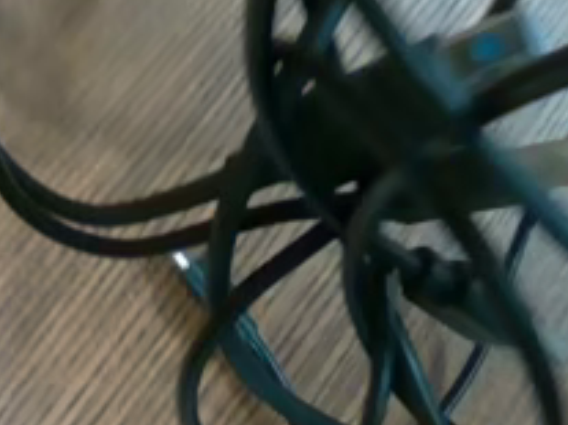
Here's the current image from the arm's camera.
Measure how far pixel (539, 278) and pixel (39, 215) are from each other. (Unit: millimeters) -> 125 mm
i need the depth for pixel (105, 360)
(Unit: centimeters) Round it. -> 20 cm
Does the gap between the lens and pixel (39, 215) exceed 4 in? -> yes
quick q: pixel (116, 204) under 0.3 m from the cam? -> yes
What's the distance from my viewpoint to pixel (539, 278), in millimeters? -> 234 mm
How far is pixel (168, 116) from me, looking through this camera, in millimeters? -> 210 mm
